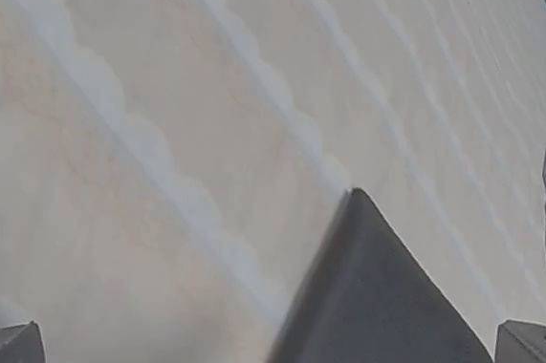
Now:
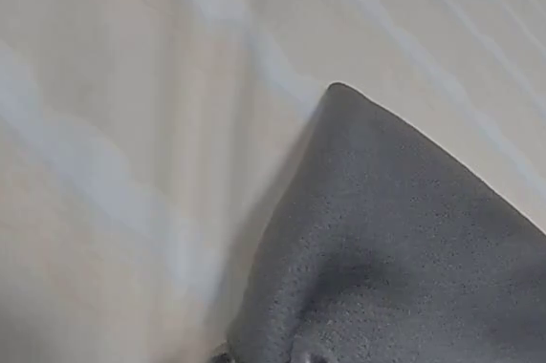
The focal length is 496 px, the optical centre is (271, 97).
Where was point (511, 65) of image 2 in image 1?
out of view
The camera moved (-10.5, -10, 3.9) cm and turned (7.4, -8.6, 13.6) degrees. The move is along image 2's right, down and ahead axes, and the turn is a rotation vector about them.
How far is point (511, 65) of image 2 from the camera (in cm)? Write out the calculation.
In image 1: out of view, so can't triangulate
Depth by eye ≈ 28.9 cm
